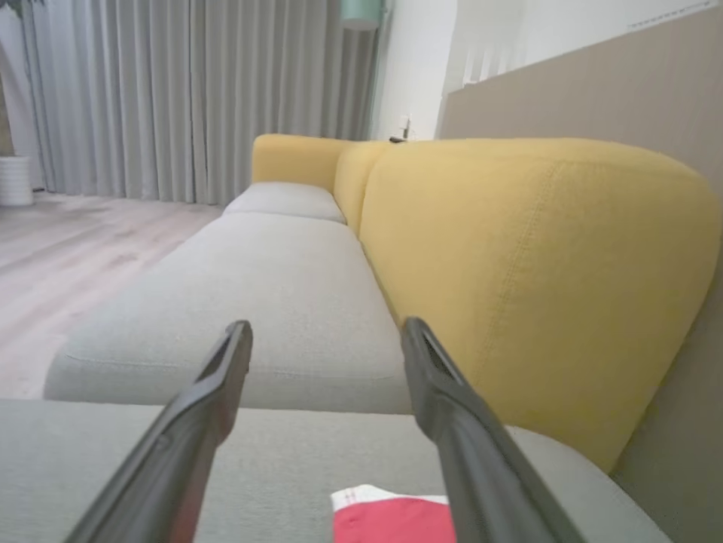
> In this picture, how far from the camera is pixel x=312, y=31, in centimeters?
roughly 310.2 centimeters
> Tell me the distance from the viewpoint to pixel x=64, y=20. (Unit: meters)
roughly 2.771 meters
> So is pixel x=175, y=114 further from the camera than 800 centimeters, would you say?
no
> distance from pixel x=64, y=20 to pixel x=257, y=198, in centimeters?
roughly 265.5 centimeters
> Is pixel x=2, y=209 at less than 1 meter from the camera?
no
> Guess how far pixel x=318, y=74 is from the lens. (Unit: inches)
roughly 126.0 inches
